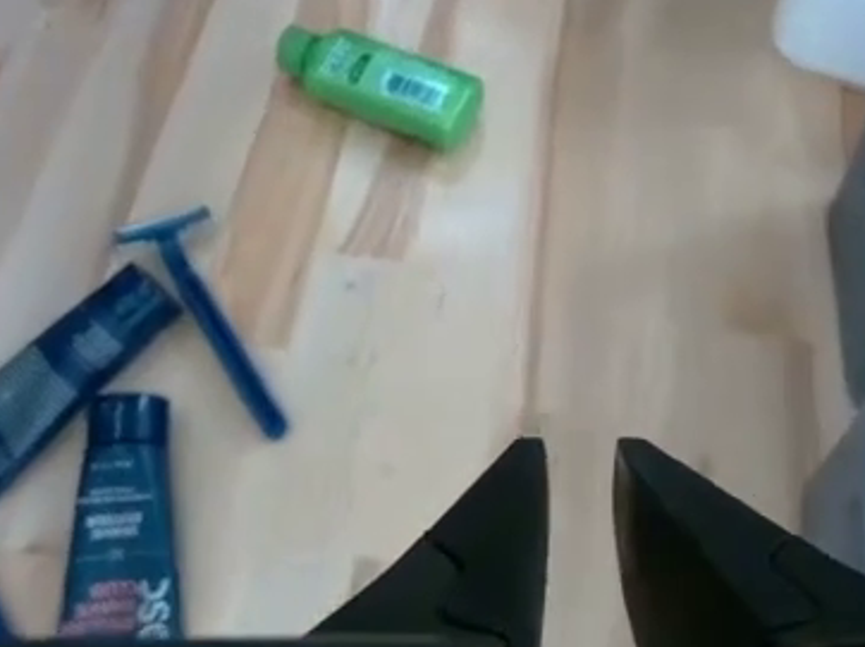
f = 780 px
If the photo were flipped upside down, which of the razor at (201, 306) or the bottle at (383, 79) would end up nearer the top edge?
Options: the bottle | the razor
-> the razor
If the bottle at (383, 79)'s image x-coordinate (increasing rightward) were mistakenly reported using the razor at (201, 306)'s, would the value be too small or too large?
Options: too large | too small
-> too small
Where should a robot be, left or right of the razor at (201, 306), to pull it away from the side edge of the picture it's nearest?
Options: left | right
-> right
